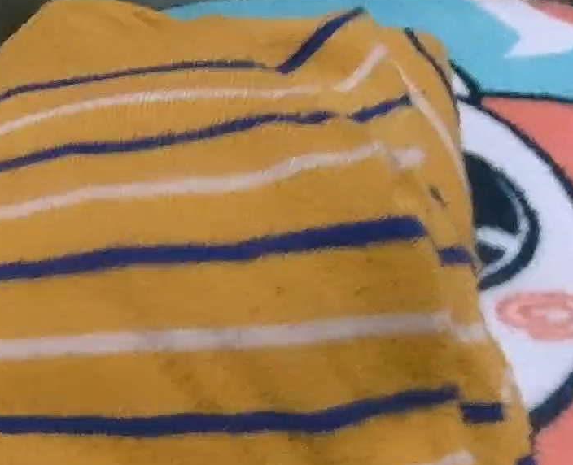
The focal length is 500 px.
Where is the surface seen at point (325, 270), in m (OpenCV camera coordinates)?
(0.008, 0.008, 0.110)

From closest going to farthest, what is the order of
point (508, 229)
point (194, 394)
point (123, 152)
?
point (194, 394) → point (123, 152) → point (508, 229)

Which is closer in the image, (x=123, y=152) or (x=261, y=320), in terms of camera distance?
(x=261, y=320)

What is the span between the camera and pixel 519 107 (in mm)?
226

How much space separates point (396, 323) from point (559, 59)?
0.787 ft

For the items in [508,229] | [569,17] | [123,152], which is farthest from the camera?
[569,17]

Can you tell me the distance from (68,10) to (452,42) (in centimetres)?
21.1

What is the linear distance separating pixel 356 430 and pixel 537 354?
0.261ft

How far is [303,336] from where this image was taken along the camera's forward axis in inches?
4.19

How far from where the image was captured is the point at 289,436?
10.0 centimetres

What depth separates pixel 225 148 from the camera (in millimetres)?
137

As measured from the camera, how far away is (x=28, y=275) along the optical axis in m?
0.119

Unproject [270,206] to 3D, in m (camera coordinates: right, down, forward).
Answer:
(-0.004, -0.007, 0.123)

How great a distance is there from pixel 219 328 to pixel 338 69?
0.104 metres

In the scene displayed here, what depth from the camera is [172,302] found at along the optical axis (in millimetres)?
112

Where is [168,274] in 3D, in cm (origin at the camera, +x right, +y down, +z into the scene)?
(-2.8, 0.9, 11.6)

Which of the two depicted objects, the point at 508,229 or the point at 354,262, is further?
the point at 508,229

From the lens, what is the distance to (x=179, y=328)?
0.358ft

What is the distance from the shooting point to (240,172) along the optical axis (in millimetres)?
131

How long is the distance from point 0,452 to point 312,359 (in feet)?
0.247

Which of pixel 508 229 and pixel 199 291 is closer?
pixel 199 291

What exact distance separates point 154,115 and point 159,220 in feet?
0.134

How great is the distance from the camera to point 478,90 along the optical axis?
23.5 cm
